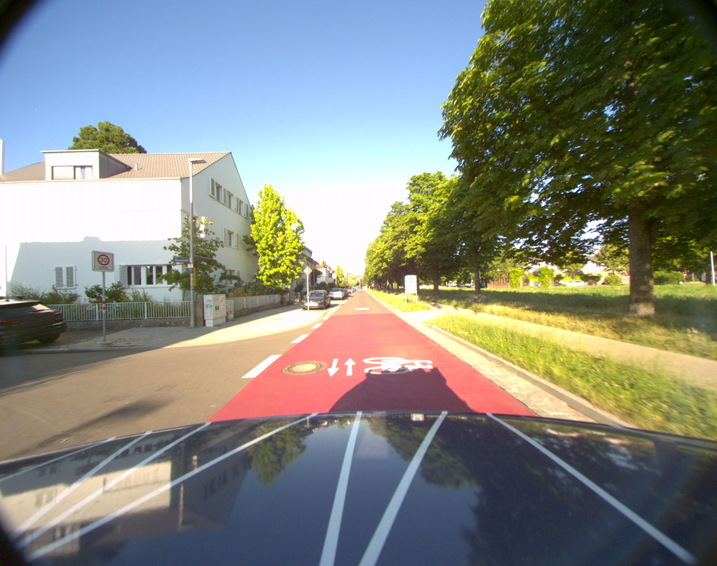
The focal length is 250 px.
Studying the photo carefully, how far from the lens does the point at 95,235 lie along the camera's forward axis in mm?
13405

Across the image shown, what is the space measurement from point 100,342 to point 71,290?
772 centimetres

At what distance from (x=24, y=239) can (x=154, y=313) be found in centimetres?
1015

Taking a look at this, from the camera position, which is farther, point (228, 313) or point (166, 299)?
point (166, 299)

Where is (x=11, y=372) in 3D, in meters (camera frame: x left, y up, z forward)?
(8.53, -2.11, 6.17)

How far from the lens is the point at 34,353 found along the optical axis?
7.89 metres

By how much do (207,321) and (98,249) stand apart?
336 inches

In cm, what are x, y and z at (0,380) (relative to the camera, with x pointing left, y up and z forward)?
(776, -204, 545)

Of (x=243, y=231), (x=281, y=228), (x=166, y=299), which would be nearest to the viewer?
(x=166, y=299)

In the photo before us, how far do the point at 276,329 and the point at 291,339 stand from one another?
256cm

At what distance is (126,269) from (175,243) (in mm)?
4505

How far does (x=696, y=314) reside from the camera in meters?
9.60

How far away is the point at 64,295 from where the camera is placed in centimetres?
1345

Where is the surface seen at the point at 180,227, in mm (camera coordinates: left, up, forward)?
(9682, 3115, 13573)

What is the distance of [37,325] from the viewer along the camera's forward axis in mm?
7868

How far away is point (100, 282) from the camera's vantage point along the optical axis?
44.2 feet

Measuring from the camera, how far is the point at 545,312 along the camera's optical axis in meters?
11.4

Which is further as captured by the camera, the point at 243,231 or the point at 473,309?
the point at 243,231

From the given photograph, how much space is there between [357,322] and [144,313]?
9.29 meters

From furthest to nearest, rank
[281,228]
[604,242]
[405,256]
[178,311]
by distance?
1. [405,256]
2. [281,228]
3. [178,311]
4. [604,242]

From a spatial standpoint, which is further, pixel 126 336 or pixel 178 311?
pixel 178 311

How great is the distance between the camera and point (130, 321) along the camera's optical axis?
35.4 feet

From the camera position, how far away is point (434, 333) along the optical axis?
338 inches
